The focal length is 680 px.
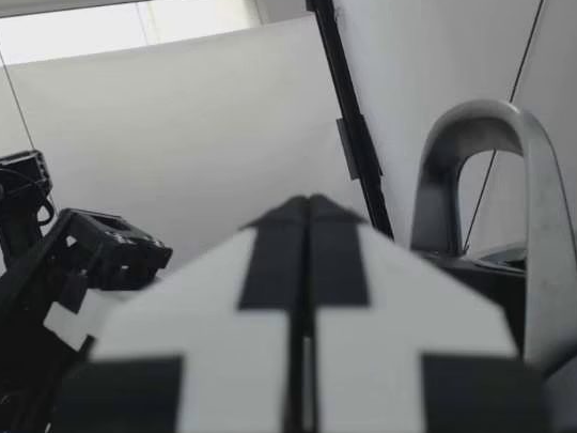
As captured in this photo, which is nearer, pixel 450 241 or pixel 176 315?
pixel 176 315

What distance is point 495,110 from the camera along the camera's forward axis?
0.27 meters

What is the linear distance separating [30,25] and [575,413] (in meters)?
3.63

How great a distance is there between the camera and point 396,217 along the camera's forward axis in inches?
34.96

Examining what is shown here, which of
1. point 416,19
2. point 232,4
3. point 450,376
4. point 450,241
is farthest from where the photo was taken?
point 232,4

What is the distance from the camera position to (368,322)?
0.07 metres

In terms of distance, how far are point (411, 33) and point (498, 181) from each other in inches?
8.24

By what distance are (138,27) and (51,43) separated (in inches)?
17.17

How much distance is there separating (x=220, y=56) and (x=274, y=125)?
12.4cm

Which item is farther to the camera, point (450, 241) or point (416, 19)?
point (416, 19)

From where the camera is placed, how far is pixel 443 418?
0.06m

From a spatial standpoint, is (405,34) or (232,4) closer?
(405,34)

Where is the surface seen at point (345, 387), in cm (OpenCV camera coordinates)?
(0.5, 1.6, 6.2)

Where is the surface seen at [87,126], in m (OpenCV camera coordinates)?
(-0.279, -0.125, 0.948)

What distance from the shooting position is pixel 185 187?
0.96 m

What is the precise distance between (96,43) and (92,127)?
8.940ft

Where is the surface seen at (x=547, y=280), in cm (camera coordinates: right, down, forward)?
(9.5, 2.4, 24.8)

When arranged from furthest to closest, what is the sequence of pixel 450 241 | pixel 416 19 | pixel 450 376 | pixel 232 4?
pixel 232 4
pixel 416 19
pixel 450 241
pixel 450 376

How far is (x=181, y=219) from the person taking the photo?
0.96 m

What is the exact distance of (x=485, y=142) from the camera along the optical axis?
11.57 inches

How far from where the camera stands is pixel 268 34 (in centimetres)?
97.7

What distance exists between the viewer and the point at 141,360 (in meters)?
0.07

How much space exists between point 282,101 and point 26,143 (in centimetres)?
36.0
